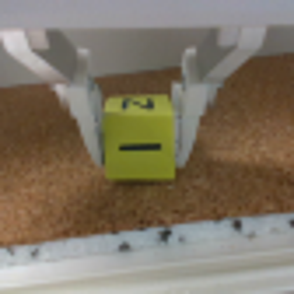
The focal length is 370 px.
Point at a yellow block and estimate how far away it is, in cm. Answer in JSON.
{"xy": [138, 131], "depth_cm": 16.7}
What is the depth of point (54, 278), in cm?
13.4
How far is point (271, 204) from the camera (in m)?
0.145
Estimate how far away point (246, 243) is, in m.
0.139
